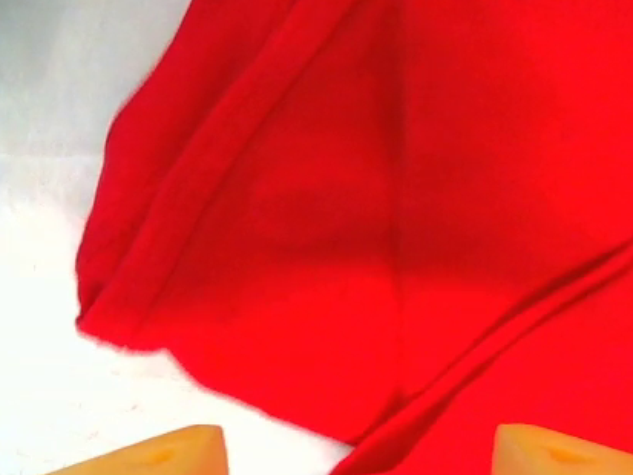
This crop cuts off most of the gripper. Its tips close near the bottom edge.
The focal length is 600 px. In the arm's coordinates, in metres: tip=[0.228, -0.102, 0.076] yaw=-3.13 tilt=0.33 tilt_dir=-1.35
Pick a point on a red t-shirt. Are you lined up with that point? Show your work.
Red t-shirt: pixel (517, 137)
Going straight down, the gripper lands at: (372, 348)
Gap right in the image ≈ 0.033 m
Gap up in the image ≈ 0.050 m
Image right, in the arm's axes = (cos(yaw), sin(yaw)) = (cos(-3.13), sin(-3.13)) = (-1.000, -0.012)
Image up, in the arm's axes = (-sin(yaw), cos(yaw)) = (0.012, -1.000)
Move = gap right × image right + gap up × image up = 0.033 × (-1.000, -0.012) + 0.050 × (0.012, -1.000) = (-0.032, -0.050) m
New position = tip + move = (0.228, -0.102) + (-0.032, -0.050) = (0.196, -0.152) m
Length of the move = √((-0.032)² + (-0.050)²) = 0.059 m
Lined up (within 0.02 m)? 0.059 ≥ 0.02, so no
